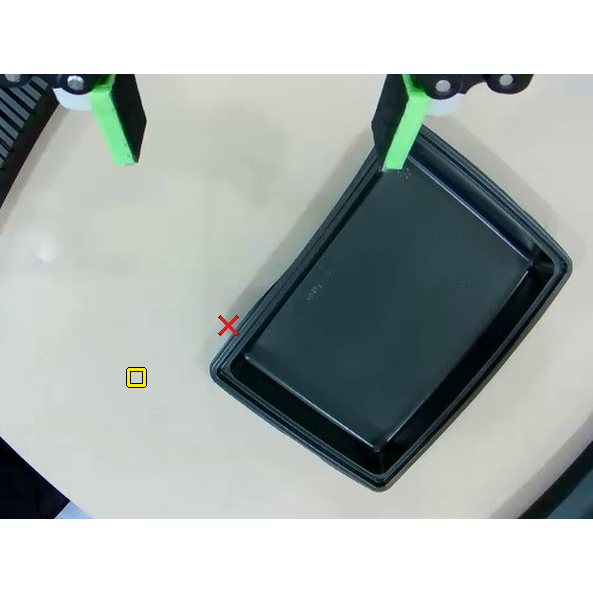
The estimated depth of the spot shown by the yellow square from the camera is 11 in.
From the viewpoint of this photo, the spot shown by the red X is 11 in away.
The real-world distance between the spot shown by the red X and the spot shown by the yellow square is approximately 3 in.
